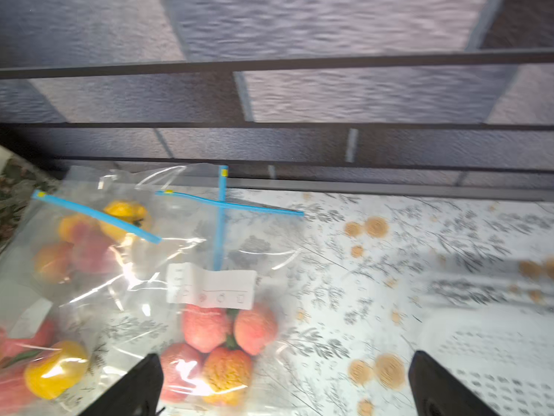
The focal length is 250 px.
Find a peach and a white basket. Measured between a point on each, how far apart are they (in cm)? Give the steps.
Peach: at (206, 323), depth ≈ 34.5 cm
White basket: at (550, 369), depth ≈ 31.4 cm
Difference in the image plane ≈ 44.6 cm
Depth difference = 34.5 - 31.4 = 3.1 cm
Total distance = sqrt(difference in the image plane^2 + depth difference^2) = sqrt(44.6^2 + 3.1^2) = 44.7 cm
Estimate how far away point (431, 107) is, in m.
0.37
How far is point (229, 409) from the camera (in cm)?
33.8
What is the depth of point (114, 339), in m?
0.40
